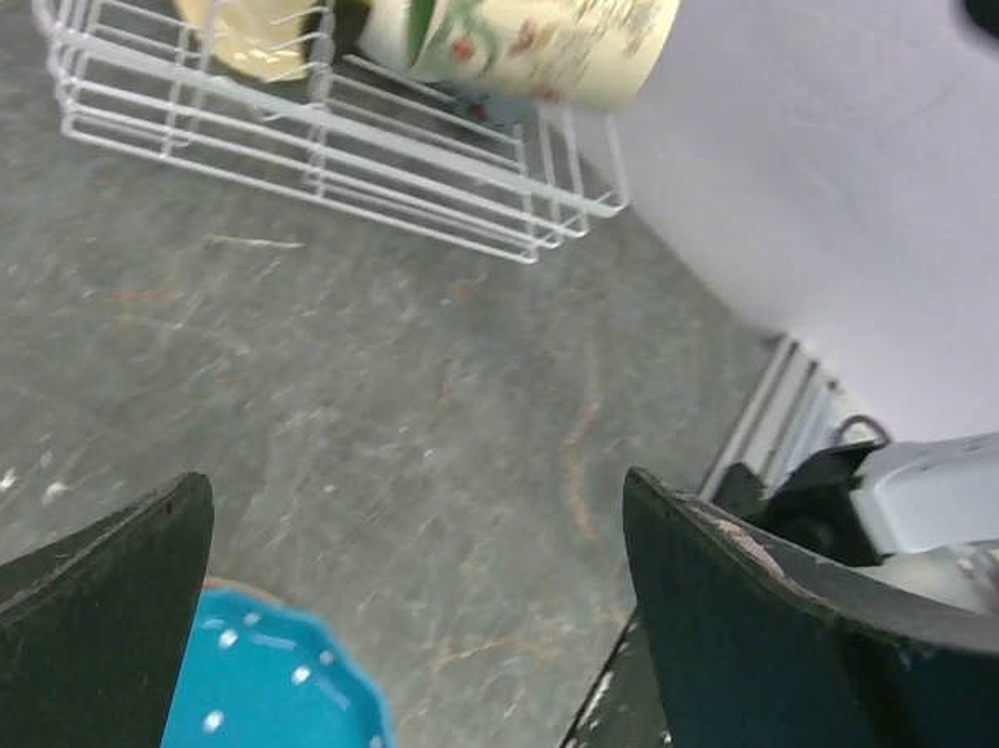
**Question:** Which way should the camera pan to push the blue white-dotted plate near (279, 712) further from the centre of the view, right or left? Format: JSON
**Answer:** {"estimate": "right"}

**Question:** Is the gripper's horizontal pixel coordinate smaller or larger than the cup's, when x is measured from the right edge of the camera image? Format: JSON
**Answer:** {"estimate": "larger"}

